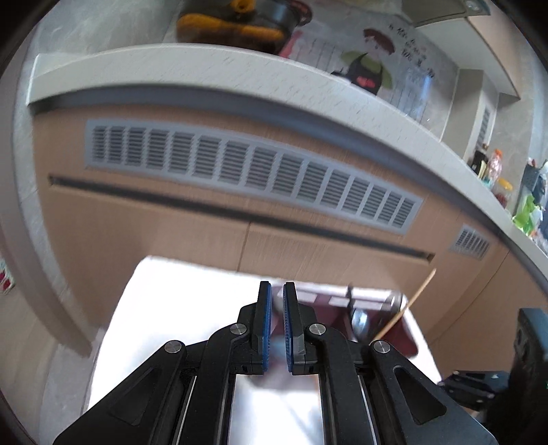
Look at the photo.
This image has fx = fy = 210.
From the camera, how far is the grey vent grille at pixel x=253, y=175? 11.0 inches
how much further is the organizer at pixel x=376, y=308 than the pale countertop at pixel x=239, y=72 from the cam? 2.0 inches
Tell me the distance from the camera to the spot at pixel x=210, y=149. 10.0 inches
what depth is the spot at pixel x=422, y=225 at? 13.8 inches
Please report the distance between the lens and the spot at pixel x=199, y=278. 12.8 inches
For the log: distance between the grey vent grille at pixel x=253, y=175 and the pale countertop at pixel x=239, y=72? 5.5 inches
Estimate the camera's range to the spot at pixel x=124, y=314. 8.4 inches
